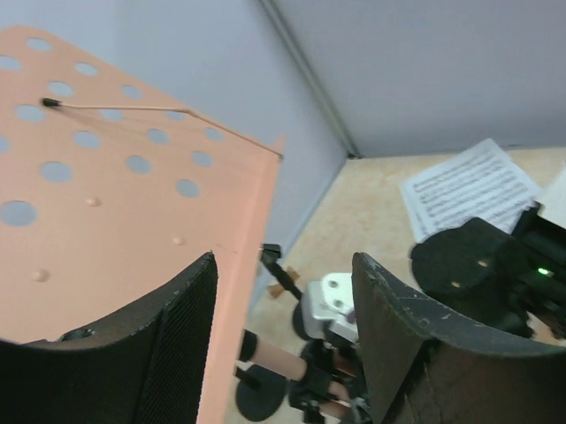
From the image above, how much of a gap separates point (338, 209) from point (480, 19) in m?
0.492

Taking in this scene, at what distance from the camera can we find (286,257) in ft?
3.113

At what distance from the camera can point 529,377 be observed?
1.82 inches

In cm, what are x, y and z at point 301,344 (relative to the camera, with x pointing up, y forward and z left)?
(-25.7, 73.6, -3.5)

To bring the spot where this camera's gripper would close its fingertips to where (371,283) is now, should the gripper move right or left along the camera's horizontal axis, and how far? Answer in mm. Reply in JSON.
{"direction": "right", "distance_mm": 25}

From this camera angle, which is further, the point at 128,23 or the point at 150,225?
the point at 128,23

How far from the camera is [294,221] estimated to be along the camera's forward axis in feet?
3.298

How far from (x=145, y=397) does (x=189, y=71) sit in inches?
30.86

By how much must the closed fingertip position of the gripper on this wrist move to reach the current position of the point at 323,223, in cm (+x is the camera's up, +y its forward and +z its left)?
(-0.8, 80.9, -10.0)

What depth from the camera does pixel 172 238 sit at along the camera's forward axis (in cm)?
28.1

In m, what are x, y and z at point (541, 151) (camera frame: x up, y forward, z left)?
(0.119, 0.740, -0.508)

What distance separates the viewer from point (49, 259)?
23.1 cm

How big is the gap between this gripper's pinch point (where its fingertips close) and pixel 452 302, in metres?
0.159

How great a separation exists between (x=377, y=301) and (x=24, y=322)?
19.5cm

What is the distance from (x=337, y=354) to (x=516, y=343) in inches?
10.72

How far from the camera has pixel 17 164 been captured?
261 mm

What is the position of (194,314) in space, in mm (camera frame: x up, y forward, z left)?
(-29, 107, 25)

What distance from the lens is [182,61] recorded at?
75.7 cm

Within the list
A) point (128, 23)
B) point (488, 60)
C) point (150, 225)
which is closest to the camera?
point (150, 225)

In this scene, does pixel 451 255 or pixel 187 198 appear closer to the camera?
pixel 451 255

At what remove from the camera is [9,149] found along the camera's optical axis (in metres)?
0.266

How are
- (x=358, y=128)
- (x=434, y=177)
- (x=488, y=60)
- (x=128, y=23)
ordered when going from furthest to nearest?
(x=358, y=128), (x=434, y=177), (x=488, y=60), (x=128, y=23)

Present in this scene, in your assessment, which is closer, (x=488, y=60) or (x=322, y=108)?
(x=488, y=60)

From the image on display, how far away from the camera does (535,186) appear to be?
691mm

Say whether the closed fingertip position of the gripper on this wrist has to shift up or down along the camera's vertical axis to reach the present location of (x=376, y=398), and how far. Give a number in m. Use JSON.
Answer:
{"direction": "down", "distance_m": 0.034}

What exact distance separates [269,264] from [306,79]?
57.7 cm

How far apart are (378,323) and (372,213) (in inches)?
31.49
